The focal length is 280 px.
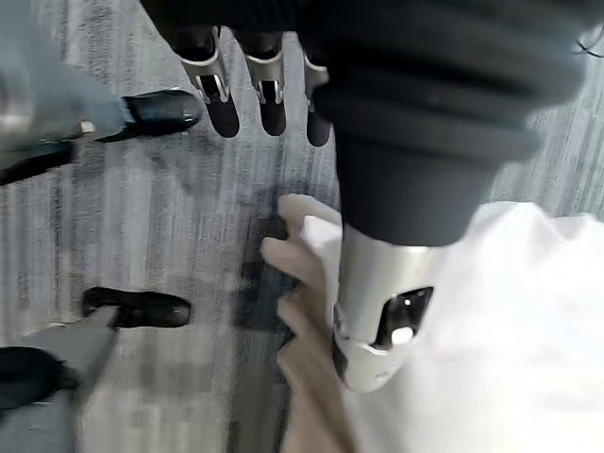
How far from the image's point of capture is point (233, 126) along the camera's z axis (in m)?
0.174

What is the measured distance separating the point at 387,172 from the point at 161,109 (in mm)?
594

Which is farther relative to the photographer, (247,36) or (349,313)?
(247,36)

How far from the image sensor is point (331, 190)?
68.5cm

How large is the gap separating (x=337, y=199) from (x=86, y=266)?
583 mm

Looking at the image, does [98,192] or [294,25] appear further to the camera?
[98,192]

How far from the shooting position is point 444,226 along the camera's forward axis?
0.067 meters

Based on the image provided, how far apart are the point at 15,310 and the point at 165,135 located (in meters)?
0.514

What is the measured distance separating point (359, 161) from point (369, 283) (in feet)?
0.109

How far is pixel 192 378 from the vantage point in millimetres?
746

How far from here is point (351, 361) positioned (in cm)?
9.6

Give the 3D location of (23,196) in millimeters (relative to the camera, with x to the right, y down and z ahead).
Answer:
(-579, -78, 574)

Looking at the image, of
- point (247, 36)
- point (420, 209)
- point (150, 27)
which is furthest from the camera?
point (150, 27)

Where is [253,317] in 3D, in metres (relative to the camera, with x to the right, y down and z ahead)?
(-0.145, 0.211, 0.733)

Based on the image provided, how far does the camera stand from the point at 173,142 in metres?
0.601

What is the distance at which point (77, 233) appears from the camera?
610mm

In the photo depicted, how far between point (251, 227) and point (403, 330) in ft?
2.024

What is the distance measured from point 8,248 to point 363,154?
2.721ft

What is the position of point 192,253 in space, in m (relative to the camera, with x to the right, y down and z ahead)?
(-0.275, 0.042, 0.667)

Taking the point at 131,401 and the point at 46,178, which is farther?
the point at 131,401

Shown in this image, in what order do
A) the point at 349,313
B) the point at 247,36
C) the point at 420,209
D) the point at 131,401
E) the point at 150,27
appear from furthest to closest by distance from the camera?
1. the point at 131,401
2. the point at 150,27
3. the point at 247,36
4. the point at 349,313
5. the point at 420,209

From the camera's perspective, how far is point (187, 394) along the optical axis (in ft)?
2.476

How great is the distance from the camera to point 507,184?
776mm
